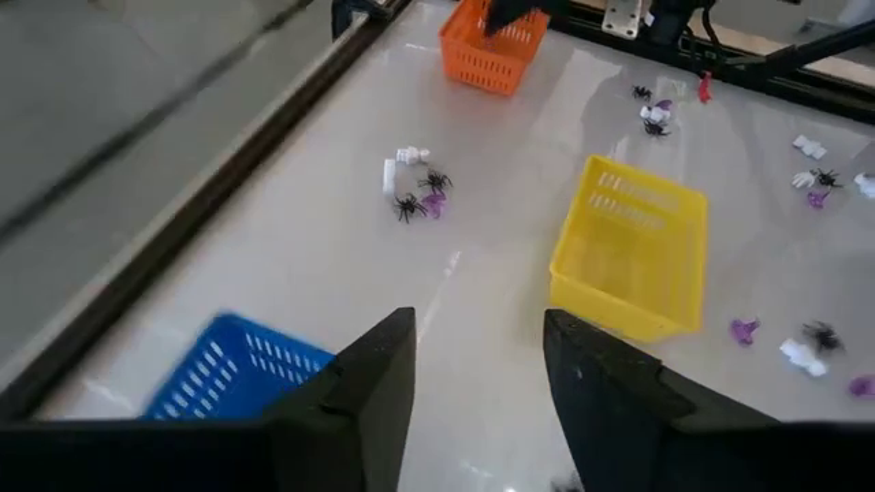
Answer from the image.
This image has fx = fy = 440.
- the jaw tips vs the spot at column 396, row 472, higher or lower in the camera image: Higher
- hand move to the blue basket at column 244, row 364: Left: 15cm; down: 12cm; forward: 16cm
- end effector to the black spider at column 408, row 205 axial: 31cm
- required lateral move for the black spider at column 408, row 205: Left
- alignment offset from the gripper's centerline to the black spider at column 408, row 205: Left: 4cm; down: 5cm
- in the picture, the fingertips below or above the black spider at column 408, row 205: Below
